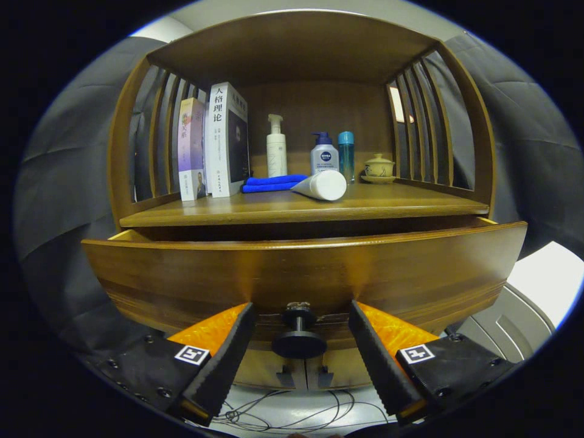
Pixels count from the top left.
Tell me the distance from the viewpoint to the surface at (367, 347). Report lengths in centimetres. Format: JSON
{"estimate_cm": 8.5}
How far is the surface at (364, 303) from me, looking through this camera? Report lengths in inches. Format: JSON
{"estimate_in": 5.3}
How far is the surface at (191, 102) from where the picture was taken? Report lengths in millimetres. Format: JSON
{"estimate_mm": 289}
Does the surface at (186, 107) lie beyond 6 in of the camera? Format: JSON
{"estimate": true}
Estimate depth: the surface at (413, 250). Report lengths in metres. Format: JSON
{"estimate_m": 0.121}
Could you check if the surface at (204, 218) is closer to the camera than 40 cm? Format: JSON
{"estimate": true}
